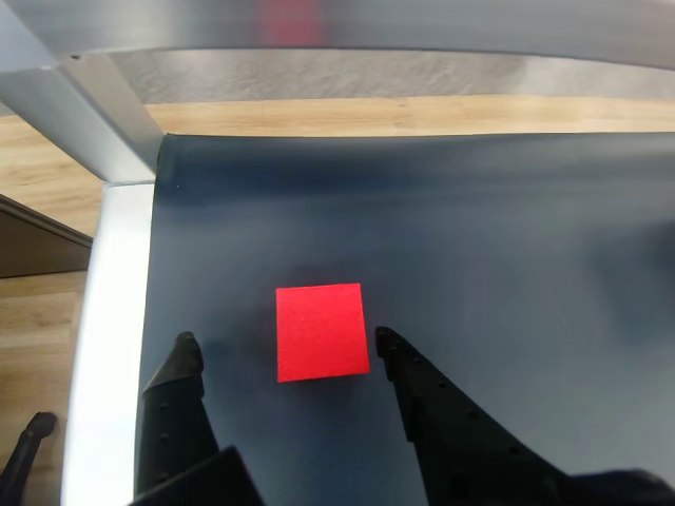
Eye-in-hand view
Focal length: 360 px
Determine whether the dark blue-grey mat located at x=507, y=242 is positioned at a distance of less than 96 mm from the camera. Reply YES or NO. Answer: NO
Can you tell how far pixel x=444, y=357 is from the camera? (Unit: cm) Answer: 17.5 cm
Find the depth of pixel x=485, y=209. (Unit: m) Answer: 0.204 m
